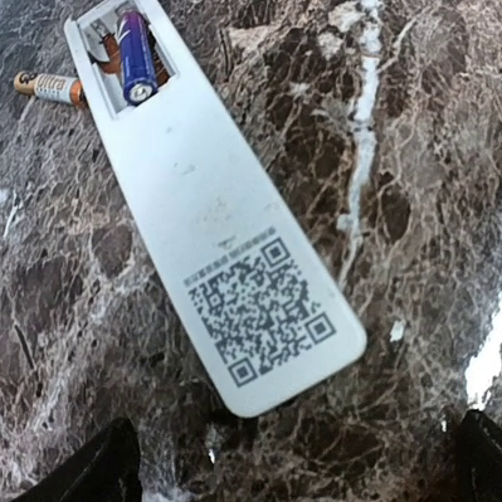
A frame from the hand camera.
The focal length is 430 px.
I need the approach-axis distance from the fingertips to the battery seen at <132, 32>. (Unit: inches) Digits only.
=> 2.9
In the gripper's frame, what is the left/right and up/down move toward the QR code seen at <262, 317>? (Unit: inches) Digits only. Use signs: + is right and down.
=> (-0.3, -1.1)
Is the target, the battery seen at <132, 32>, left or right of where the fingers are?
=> left
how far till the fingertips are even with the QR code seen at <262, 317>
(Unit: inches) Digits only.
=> 0.5
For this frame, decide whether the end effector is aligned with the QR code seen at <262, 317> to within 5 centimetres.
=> Yes.
